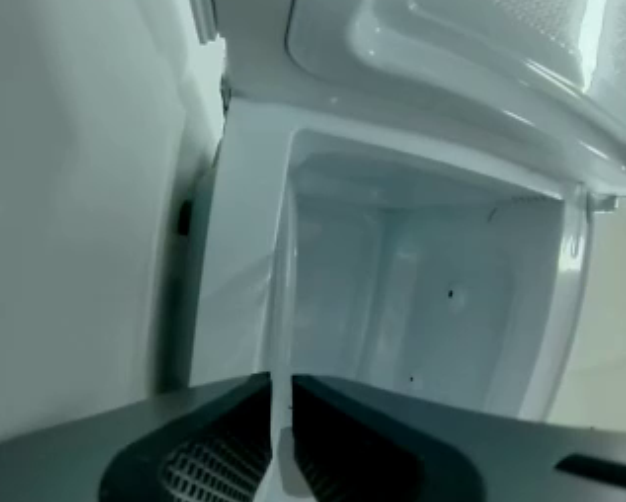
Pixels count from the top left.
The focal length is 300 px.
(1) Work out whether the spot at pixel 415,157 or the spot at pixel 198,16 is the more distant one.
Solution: the spot at pixel 415,157
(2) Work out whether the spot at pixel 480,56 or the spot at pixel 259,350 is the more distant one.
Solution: the spot at pixel 259,350
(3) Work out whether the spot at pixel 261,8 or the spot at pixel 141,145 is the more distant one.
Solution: the spot at pixel 141,145
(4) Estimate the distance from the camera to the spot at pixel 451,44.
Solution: 73 mm
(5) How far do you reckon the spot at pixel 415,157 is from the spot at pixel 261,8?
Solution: 97 mm
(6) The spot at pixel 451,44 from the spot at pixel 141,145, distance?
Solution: 98 mm
